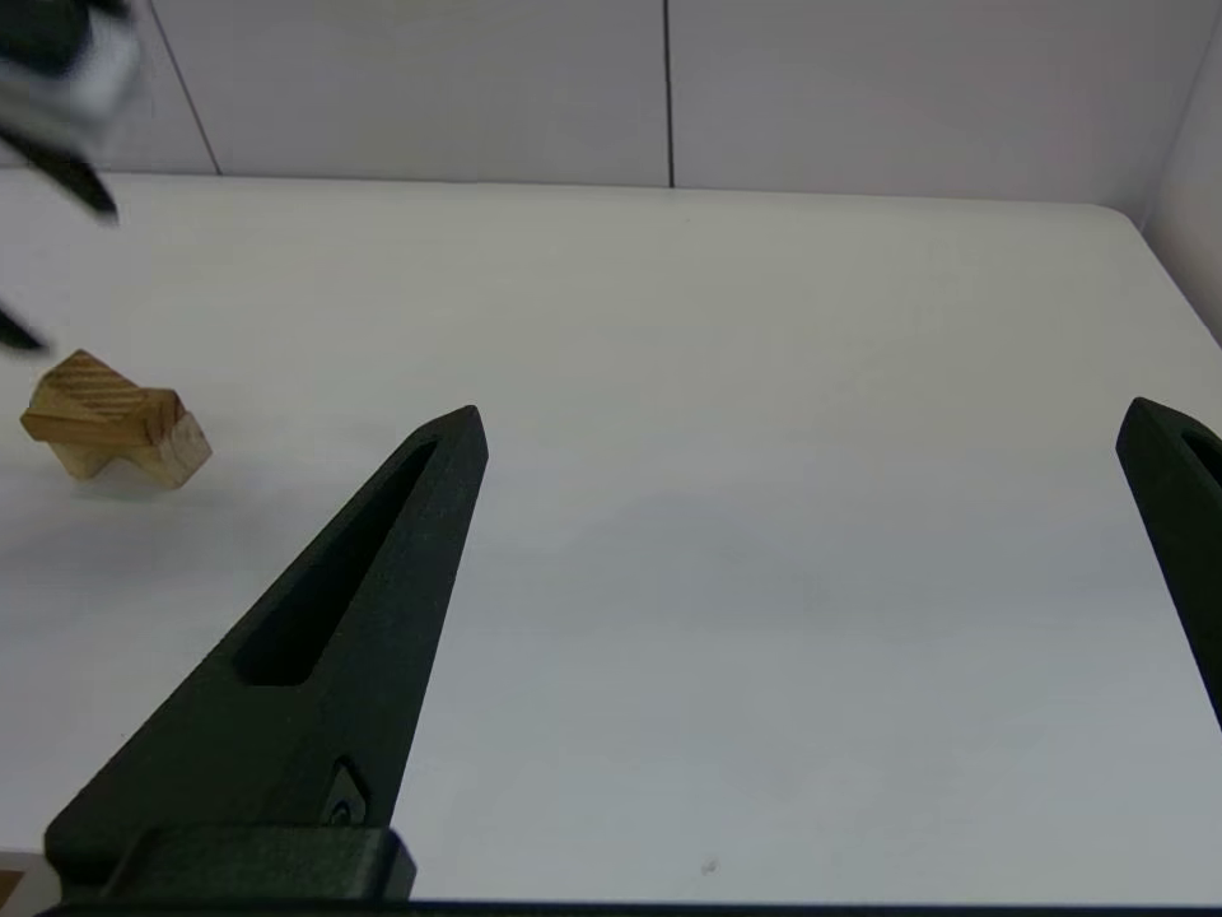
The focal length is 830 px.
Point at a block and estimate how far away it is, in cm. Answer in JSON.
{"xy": [111, 422], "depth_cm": 37.5}
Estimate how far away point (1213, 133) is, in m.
0.56
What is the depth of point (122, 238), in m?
0.61
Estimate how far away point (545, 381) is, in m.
0.48
